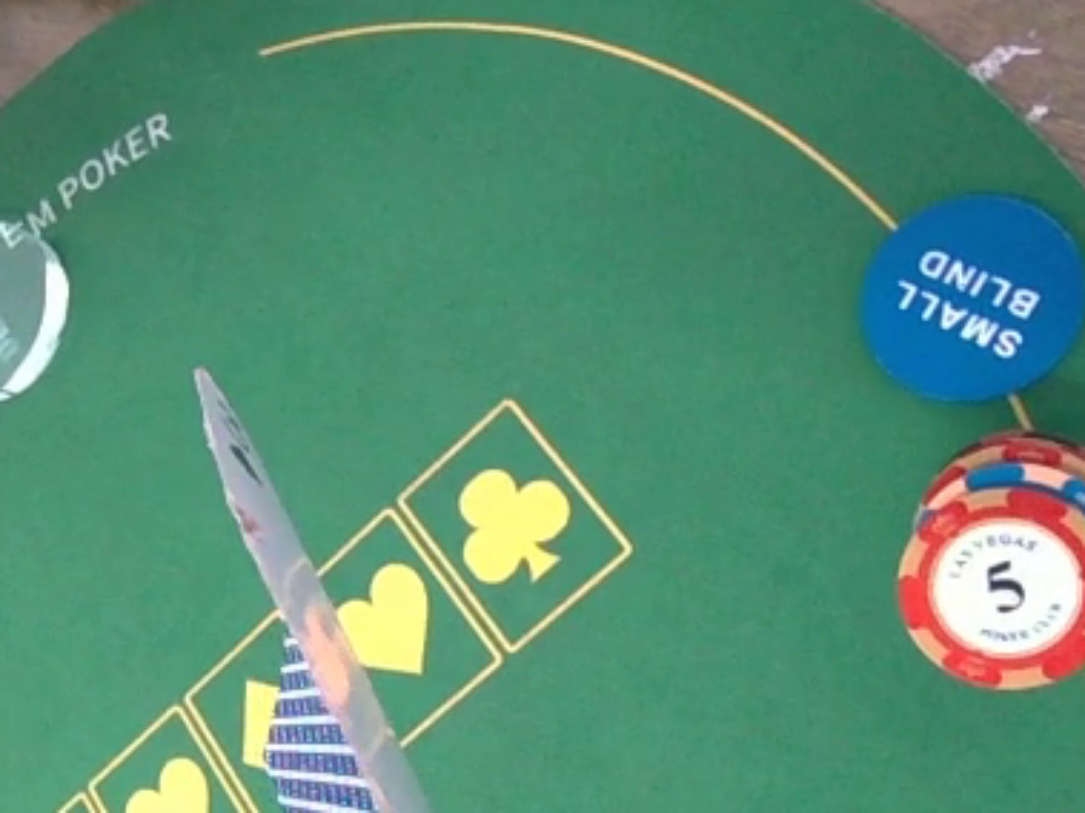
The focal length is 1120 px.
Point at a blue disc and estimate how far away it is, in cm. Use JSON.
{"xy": [974, 287], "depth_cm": 25.8}
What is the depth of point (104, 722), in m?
0.349
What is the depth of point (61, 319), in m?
0.369
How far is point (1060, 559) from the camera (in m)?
0.215
